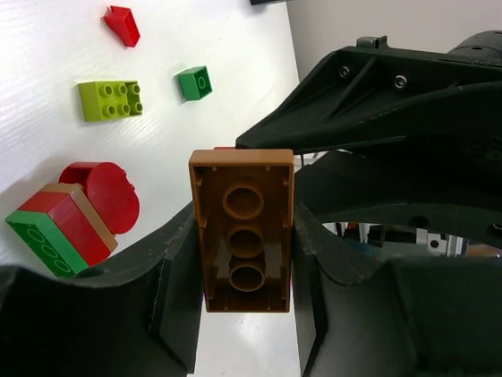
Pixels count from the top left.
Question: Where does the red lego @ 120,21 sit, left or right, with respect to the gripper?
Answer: left

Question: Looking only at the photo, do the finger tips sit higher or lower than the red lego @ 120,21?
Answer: lower

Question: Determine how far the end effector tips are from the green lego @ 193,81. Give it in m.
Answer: 0.276 m

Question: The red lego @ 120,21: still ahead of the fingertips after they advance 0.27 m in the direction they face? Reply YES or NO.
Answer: NO

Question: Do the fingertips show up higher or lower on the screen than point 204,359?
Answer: higher

